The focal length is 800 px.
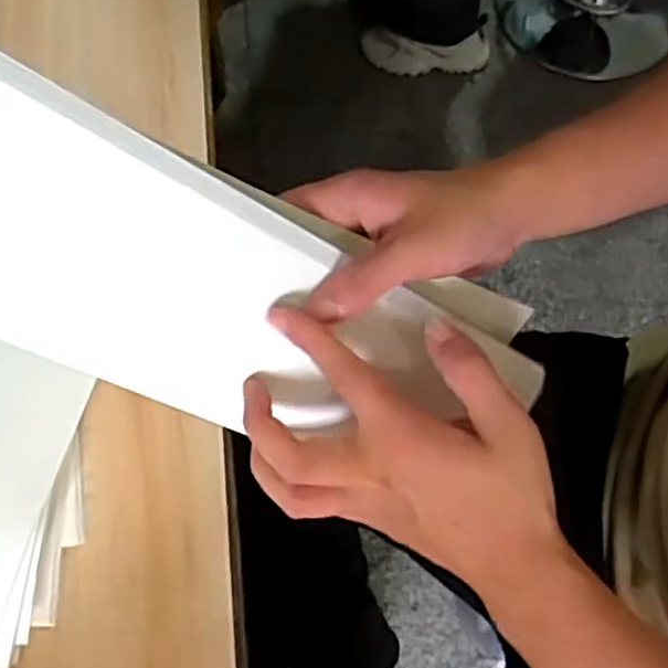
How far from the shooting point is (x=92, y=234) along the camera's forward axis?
35.5 centimetres

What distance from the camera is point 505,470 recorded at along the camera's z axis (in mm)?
360

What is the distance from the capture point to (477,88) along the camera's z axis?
5.143 ft

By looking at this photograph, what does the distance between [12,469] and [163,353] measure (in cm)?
20.8

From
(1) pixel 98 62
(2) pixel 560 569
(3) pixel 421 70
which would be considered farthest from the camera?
(3) pixel 421 70

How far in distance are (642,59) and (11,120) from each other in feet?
4.968

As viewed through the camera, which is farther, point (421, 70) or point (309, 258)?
point (421, 70)

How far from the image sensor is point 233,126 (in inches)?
59.59

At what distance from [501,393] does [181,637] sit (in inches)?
11.80

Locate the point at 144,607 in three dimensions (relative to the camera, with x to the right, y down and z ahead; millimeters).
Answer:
(-129, 183, 543)

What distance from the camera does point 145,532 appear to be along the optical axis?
558mm

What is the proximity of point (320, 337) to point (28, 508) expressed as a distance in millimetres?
276

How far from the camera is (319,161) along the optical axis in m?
1.546

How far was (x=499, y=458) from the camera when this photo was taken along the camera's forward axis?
1.182 feet

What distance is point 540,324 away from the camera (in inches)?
57.10

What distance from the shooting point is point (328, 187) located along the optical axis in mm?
405

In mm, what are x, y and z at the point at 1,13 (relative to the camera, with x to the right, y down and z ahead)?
(-312, -300, 728)

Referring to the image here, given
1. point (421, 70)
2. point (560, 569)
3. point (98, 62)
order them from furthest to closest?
point (421, 70), point (98, 62), point (560, 569)

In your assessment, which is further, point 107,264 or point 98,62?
point 98,62

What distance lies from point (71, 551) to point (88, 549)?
13 mm

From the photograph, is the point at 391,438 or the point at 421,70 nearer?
the point at 391,438

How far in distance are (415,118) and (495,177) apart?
124.3 centimetres

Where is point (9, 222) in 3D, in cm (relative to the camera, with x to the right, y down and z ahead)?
(-14.2, -4.9, 34.4)
